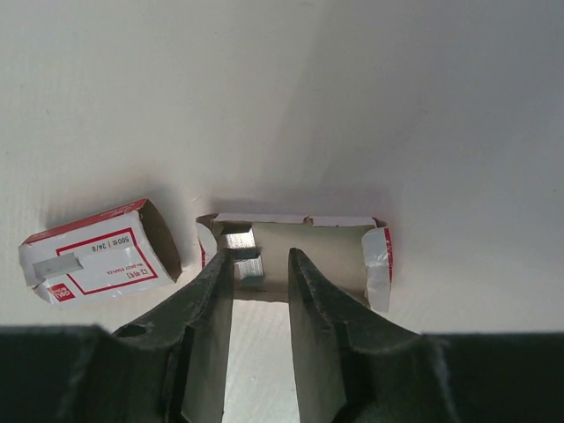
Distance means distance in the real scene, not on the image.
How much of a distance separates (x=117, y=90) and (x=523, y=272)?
184 mm

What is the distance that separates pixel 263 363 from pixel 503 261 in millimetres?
117

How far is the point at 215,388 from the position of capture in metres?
0.089

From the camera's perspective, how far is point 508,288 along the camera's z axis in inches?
6.23

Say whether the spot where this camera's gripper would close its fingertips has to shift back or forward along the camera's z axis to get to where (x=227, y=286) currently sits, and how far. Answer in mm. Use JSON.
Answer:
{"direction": "back", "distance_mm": 33}

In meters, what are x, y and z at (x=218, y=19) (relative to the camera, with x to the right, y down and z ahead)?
(-0.024, -0.073, 0.144)

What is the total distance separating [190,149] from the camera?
6.33 inches

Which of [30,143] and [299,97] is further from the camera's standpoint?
[30,143]

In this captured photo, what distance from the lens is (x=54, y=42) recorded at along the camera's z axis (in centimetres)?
15.5

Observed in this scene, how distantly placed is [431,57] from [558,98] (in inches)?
1.80

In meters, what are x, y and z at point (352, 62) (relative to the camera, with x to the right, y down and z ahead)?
(0.026, -0.055, 0.142)

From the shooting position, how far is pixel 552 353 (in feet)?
0.111

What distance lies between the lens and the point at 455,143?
5.70 inches

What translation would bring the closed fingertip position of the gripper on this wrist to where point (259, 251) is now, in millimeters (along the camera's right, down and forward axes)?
(-1, 0, 15)

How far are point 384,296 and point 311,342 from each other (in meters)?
0.087

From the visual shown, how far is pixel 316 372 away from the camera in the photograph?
72mm

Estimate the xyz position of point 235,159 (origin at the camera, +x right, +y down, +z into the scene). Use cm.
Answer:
(-2.0, -2.2, 15.9)

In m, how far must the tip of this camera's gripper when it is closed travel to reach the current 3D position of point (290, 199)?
0.028

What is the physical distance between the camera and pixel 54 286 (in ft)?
0.569

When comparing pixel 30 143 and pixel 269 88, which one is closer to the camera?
pixel 269 88

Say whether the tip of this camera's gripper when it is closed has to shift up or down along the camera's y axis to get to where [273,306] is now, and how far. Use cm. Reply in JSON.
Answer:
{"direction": "down", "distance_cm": 2.7}

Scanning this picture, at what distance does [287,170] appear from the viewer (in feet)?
0.516

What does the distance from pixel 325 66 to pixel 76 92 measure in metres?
0.108

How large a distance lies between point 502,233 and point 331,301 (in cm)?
9.7

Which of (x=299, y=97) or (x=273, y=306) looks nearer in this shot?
(x=299, y=97)
